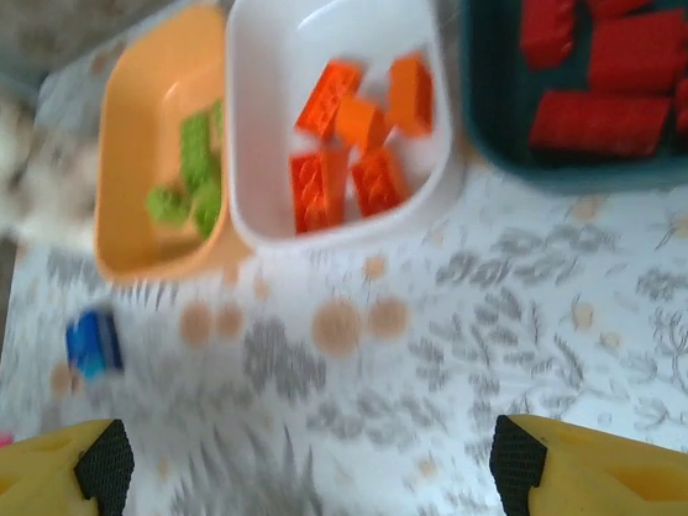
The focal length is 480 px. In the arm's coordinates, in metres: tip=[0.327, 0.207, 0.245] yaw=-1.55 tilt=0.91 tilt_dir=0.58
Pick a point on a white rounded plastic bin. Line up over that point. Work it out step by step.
White rounded plastic bin: pixel (327, 10)
Where the gripper would land: (536, 411)
Gap right in the image: about -0.113 m
Gap up in the image: about 0.330 m
Image right, in the arm's axes = (cos(yaw), sin(yaw)) = (cos(-1.55), sin(-1.55)) = (0.021, -1.000)
Image up, in the arm's axes = (-sin(yaw), cos(yaw)) = (1.000, 0.021)
Move = gap right * image right + gap up * image up = -0.113 * (0.021, -1.000) + 0.330 * (1.000, 0.021) = (0.328, 0.120) m
Target = tip + move = (0.327, 0.207) + (0.328, 0.120) = (0.655, 0.327) m
Length of the move = sqrt(0.328^2 + 0.120^2) = 0.349 m
Lined up already (within 0.02 m)? 0.349 >= 0.02, so no
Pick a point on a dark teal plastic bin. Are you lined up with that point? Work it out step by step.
Dark teal plastic bin: pixel (488, 121)
Where the gripper would land: (536, 411)
Gap right in the image: about 0.006 m, after correcting for the viewing angle (in raw pixels, the point is left of the landing spot)
Gap up in the image: about 0.162 m
Image right, in the arm's axes = (cos(yaw), sin(yaw)) = (cos(-1.55), sin(-1.55)) = (0.021, -1.000)
Image up, in the arm's axes = (-sin(yaw), cos(yaw)) = (1.000, 0.021)
Move = gap right * image right + gap up * image up = 0.006 * (0.021, -1.000) + 0.162 * (1.000, 0.021) = (0.162, -0.003) m
Target = tip + move = (0.327, 0.207) + (0.162, -0.003) = (0.489, 0.204) m
Length of the move = sqrt(0.162^2 + (-0.003)^2) = 0.162 m
Lined up (within 0.02 m)? 0.162 >= 0.02, so no
